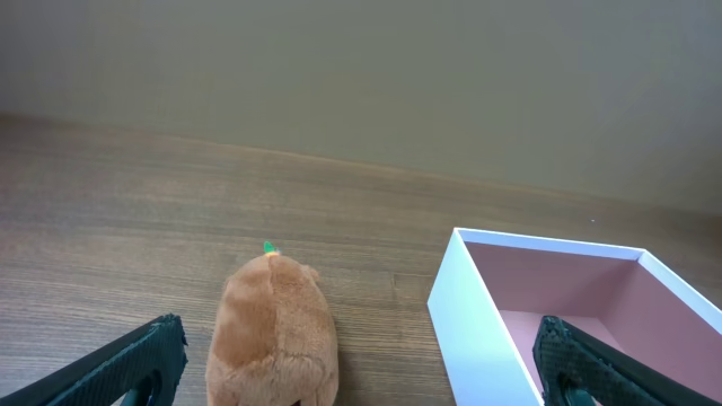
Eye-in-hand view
<question>how far between the point at (x=546, y=230) and the point at (x=78, y=41)
(Unit: inches) Answer in a sentence.</question>
<answer>The estimated distance from the point at (x=78, y=41) to the point at (x=546, y=230) is 28.8 inches.</answer>
<question>In this picture, how far from the camera is the point at (x=78, y=41) (inches)? Answer in a sentence.</question>
<answer>Looking through the camera, the point at (x=78, y=41) is about 20.5 inches away.</answer>
<question>Let me know the depth of the point at (x=474, y=116). (Unit: inches) Answer in a sentence.</question>
<answer>Looking through the camera, the point at (x=474, y=116) is about 23.5 inches away.</answer>
<question>Could you work out the distance between the point at (x=184, y=358) and the point at (x=300, y=236) (inches)? Answer in a sentence.</question>
<answer>The estimated distance from the point at (x=300, y=236) to the point at (x=184, y=358) is 12.7 inches.</answer>
<question>Which is at less depth: the point at (x=248, y=17) or the point at (x=133, y=337)? Answer in a sentence.</question>
<answer>When the point at (x=248, y=17) and the point at (x=133, y=337) are compared by distance to the camera, the closer is the point at (x=133, y=337).</answer>
